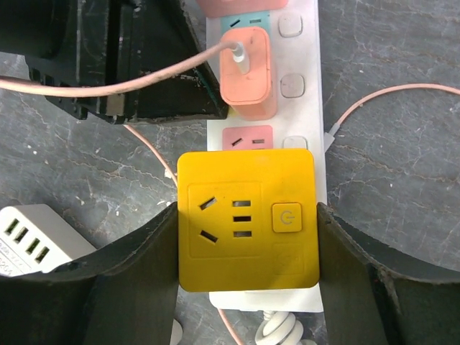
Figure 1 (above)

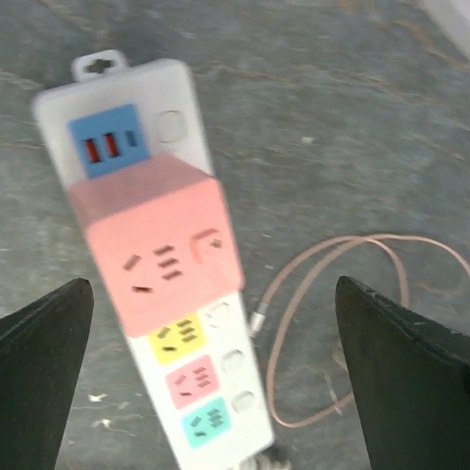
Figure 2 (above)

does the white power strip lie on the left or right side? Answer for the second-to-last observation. right
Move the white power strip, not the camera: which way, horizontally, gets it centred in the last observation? right
